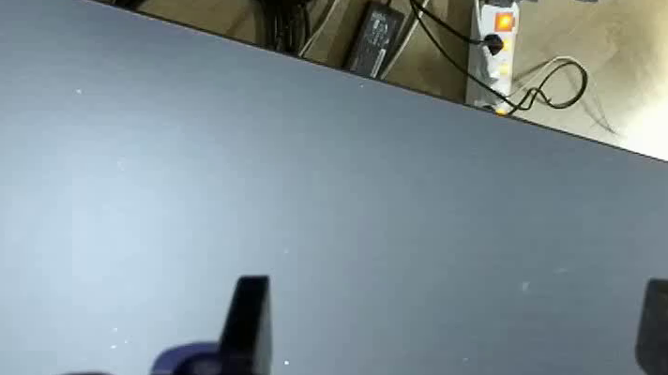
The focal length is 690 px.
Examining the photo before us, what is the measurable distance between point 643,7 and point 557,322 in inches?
50.39

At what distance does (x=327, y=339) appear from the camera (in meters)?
0.49

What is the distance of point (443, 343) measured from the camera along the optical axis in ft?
1.72

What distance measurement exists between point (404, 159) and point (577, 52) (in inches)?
49.06

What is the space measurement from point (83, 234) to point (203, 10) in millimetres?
895

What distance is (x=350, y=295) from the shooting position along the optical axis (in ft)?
1.61

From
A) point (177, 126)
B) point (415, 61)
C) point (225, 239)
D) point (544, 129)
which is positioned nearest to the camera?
point (177, 126)

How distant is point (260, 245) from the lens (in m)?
0.46

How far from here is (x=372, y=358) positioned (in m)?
0.51

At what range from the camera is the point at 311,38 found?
1.32m

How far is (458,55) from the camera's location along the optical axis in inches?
56.34

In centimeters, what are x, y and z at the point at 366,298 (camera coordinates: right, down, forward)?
(2.3, 8.1, 49.5)

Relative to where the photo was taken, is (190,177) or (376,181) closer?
(190,177)

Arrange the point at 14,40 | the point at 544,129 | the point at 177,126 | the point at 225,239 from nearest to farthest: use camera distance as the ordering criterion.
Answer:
the point at 14,40 < the point at 177,126 < the point at 225,239 < the point at 544,129

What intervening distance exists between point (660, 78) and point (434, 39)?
0.63m

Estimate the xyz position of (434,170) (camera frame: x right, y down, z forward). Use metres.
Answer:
(0.070, -0.012, 0.483)

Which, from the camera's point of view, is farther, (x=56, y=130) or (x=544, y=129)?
(x=544, y=129)

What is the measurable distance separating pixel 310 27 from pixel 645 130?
2.960ft

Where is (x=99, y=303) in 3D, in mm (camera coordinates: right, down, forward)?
(-151, 75, 440)

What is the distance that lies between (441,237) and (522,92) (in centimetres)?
115.3

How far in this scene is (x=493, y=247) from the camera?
51.4 cm

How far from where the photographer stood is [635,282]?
0.56 metres

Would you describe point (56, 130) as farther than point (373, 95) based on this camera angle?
No
